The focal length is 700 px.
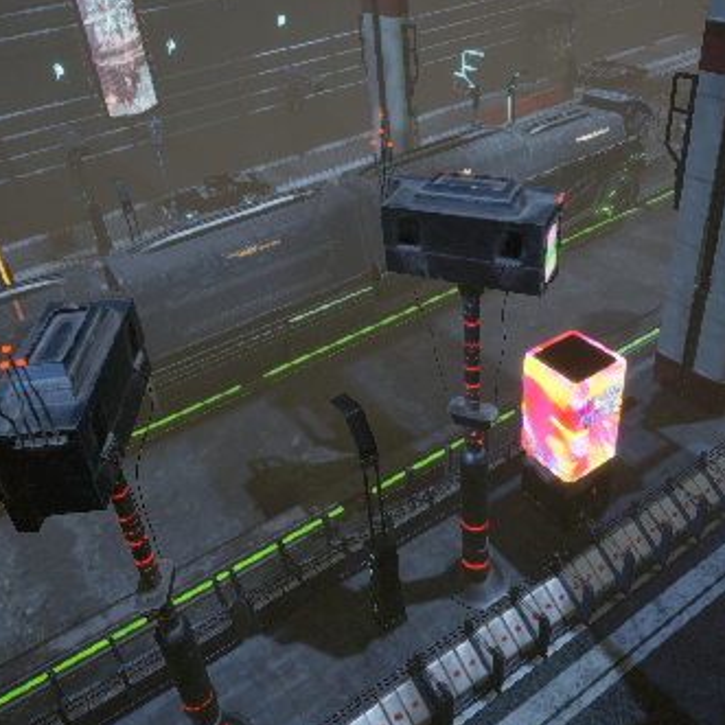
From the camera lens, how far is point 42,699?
1616cm

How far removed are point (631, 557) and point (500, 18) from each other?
124 feet

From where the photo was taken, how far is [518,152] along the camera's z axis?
28.2m

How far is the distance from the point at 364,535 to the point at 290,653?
2.87 meters

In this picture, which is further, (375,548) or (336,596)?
(336,596)

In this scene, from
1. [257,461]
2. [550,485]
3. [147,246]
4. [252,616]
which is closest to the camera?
[252,616]

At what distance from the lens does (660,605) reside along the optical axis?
1556 centimetres

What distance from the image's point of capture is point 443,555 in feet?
55.8

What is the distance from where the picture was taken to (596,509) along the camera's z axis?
17.3 m

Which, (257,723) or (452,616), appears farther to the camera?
(452,616)

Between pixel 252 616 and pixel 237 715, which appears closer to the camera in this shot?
pixel 237 715

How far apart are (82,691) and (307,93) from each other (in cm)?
2921

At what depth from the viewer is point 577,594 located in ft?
50.7

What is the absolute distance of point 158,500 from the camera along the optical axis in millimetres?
20665

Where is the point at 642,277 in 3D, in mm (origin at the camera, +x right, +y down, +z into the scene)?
(11002, -3492, 27714)

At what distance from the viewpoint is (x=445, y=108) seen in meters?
43.6

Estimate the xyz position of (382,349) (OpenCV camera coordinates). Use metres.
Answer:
(0.68, -0.59, 25.50)

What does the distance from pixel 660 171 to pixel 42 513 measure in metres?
33.8

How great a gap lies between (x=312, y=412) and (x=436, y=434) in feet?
14.8

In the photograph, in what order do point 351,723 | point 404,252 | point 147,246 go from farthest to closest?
point 147,246, point 351,723, point 404,252

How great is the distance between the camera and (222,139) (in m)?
36.7

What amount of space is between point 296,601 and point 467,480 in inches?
195

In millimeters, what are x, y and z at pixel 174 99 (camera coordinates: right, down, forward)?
(-9580, -13402, 34052)
